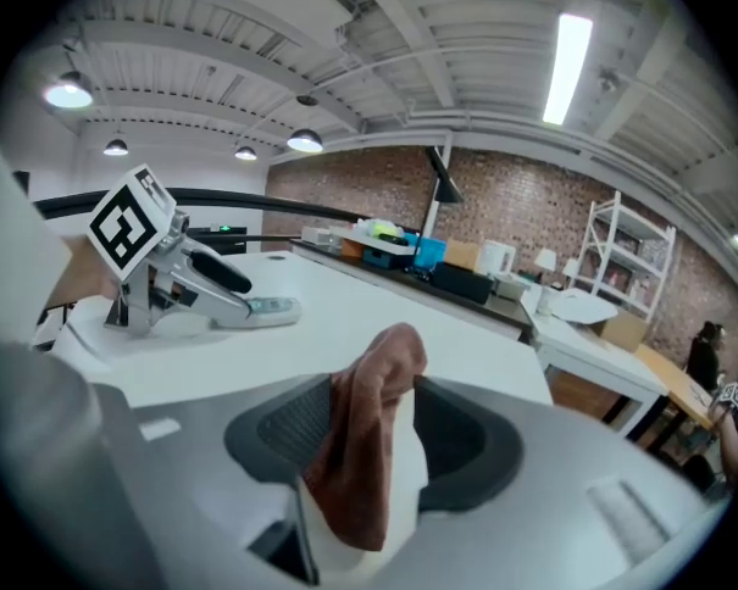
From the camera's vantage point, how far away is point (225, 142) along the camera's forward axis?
316.4 centimetres

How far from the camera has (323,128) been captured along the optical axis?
315.6cm

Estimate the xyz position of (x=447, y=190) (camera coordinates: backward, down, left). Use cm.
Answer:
(-65.6, -42.8, -32.2)

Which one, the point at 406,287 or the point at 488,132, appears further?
the point at 488,132

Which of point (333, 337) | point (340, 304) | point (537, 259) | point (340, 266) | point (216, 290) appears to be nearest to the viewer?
point (216, 290)

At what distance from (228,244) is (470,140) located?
247.82 inches

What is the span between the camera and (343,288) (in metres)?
0.410

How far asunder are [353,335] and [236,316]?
0.493ft

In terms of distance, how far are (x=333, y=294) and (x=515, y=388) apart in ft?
1.134

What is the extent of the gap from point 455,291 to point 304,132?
2787 millimetres

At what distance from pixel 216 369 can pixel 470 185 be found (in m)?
3.032

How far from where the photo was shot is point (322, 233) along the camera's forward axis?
973 millimetres

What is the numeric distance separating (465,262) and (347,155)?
3.900m

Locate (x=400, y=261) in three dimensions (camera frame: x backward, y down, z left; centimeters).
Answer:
(-76.5, -14.3, -13.5)

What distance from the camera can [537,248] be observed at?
1837mm

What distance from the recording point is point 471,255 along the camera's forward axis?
0.559 metres

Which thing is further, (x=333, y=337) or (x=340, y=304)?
(x=340, y=304)

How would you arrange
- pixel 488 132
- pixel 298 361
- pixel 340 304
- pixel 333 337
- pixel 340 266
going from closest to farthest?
1. pixel 298 361
2. pixel 333 337
3. pixel 340 304
4. pixel 340 266
5. pixel 488 132

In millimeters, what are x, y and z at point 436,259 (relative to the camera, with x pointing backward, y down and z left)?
(-919, -188, -354)

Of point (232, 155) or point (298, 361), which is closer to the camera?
point (298, 361)

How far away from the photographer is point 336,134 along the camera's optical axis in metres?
3.167

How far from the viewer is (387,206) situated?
9.789 ft

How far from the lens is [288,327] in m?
0.240
